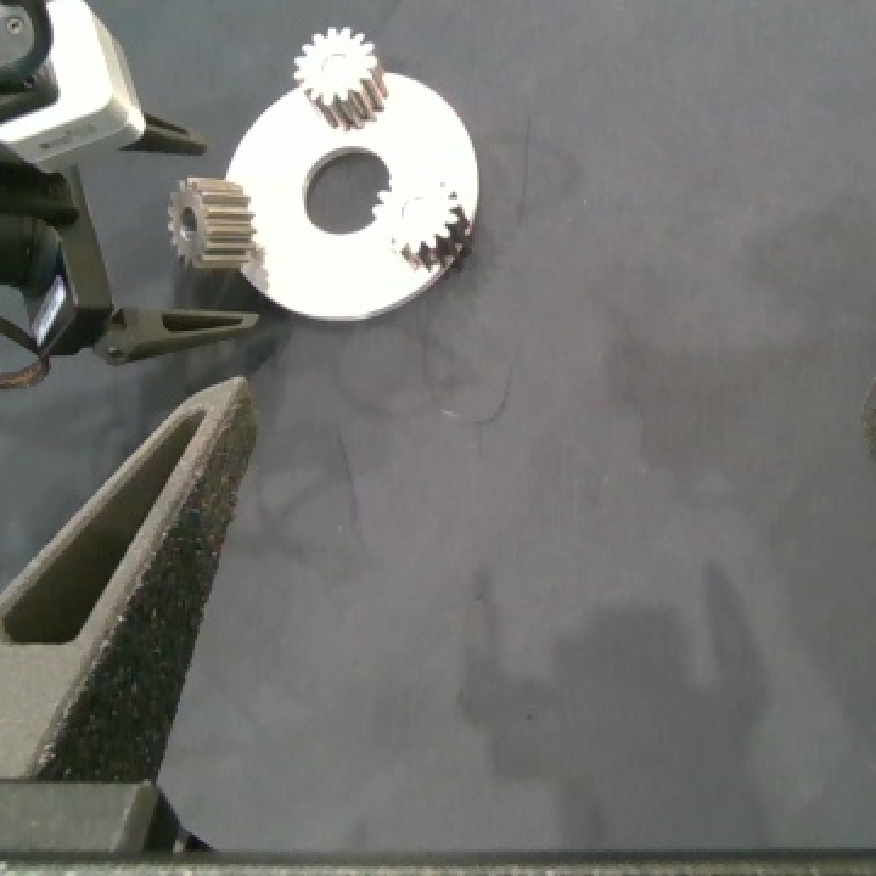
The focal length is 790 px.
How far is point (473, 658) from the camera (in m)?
0.364
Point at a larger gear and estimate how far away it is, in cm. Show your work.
Pixel: (212, 225)
Edge pixels: (212, 178), (212, 268)
Size in pixels = 268 - 178 = 90 px
Actual size ≈ 4.3 cm
Depth = focal length · actual size / size in pixels = 790 · 4.3 / 90 = 37.7 cm
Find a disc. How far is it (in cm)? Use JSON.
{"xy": [315, 273], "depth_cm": 40.1}
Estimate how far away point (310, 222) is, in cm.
40.8
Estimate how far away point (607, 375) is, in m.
0.377
